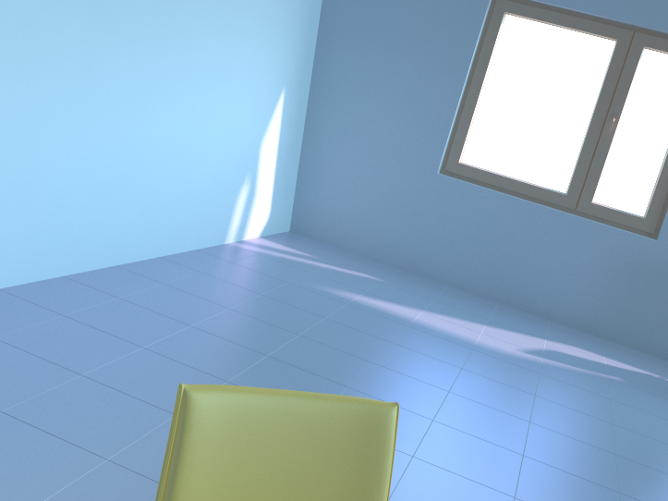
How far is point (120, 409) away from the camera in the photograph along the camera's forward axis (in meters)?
2.54

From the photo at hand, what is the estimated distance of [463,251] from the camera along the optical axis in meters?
5.59

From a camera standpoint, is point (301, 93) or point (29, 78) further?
point (301, 93)

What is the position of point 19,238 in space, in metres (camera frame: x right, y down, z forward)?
(-1.24, -0.05, 3.23)

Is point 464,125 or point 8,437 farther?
point 464,125

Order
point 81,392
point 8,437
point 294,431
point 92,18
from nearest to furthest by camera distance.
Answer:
1. point 294,431
2. point 8,437
3. point 81,392
4. point 92,18

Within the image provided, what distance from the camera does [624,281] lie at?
5308 millimetres

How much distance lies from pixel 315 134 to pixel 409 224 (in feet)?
3.04

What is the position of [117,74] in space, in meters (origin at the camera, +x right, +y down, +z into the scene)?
(-0.92, -0.75, 3.45)

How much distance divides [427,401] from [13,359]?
159 centimetres

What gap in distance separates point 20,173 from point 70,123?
1.00ft

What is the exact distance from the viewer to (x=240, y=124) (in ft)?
15.6

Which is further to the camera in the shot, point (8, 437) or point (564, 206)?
point (564, 206)

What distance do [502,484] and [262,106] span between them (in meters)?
2.96

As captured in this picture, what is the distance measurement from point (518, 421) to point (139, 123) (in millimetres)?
2114

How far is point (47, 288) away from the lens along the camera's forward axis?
3376 mm

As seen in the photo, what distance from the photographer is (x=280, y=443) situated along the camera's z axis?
116 cm

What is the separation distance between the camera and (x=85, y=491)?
2.06 m

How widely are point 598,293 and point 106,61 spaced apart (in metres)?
3.50

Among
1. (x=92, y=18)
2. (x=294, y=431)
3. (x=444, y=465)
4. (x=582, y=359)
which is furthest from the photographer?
(x=582, y=359)

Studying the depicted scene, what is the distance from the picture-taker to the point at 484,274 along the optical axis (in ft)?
18.3

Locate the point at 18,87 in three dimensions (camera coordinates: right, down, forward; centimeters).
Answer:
(-114, -59, 294)

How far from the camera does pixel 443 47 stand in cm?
546
